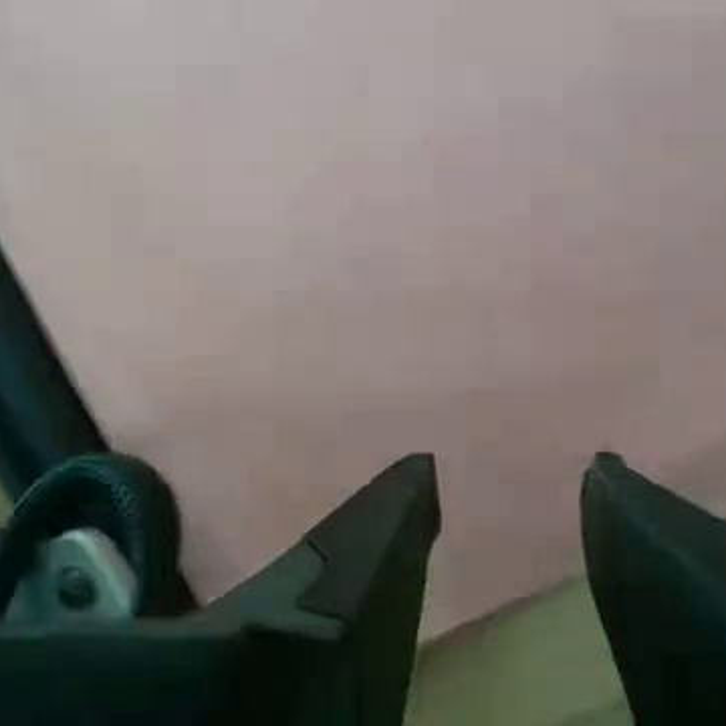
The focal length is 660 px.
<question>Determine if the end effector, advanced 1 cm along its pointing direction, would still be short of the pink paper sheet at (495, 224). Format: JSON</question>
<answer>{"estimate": true}</answer>
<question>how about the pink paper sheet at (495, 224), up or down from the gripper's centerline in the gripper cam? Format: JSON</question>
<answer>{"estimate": "up"}</answer>
